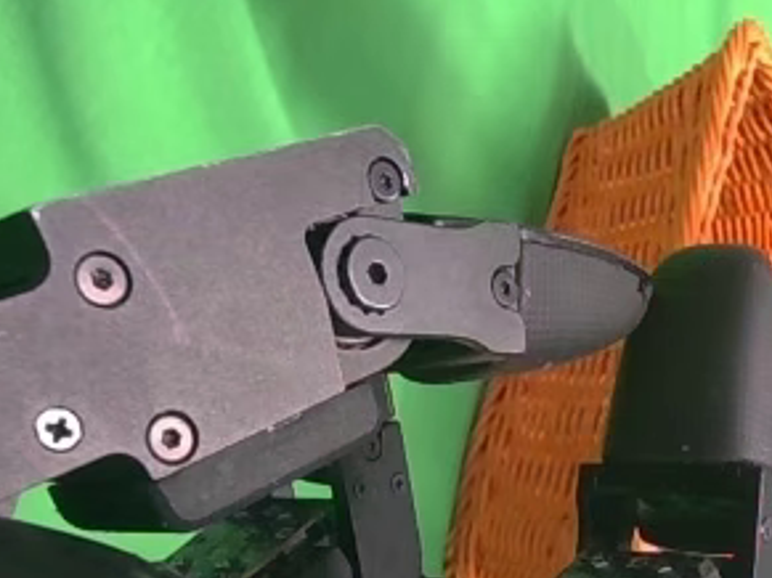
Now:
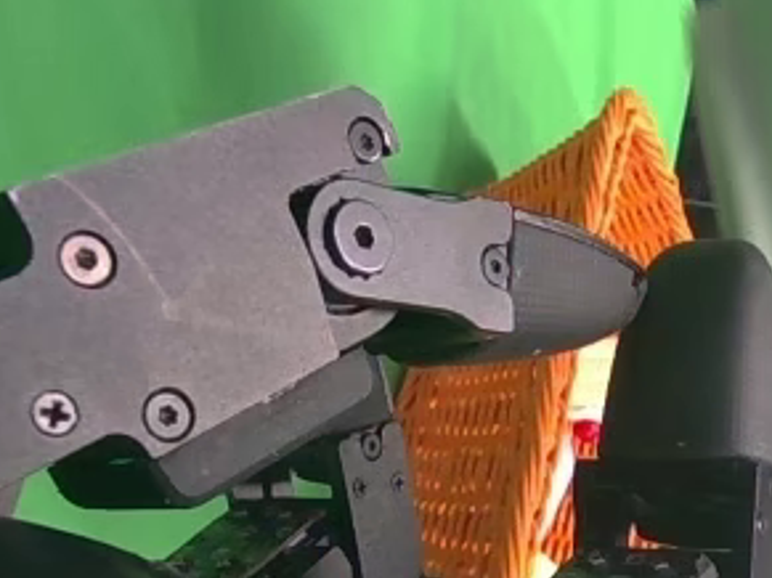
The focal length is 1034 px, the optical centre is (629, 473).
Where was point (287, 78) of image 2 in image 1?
[399, 12]
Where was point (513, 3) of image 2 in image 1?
out of view
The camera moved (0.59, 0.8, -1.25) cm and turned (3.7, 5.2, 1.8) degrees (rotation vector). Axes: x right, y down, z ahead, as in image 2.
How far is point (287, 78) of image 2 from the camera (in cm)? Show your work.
Same point in image 1: (399, 12)
Lens distortion: small
Without the rotation = (399, 12) rotated by (-3.7, -5.2, -1.8) degrees = (292, 88)
Disparity in y = 88 - 78 = 10 px
Pixels from centre = 88 - 473 = -385 px
Depth = (focal length * move down - pixels from centre * move ahead) / disparity = (1034 * 0.8 - (-385) * (-1.25)) / 10 = (827.2 - 481.25) / 10 = 345.95 / 10 = 34.6 cm
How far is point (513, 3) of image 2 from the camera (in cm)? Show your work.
Same point in image 1: out of view, so can't triangulate
Estimated depth ≈ 50.0 cm
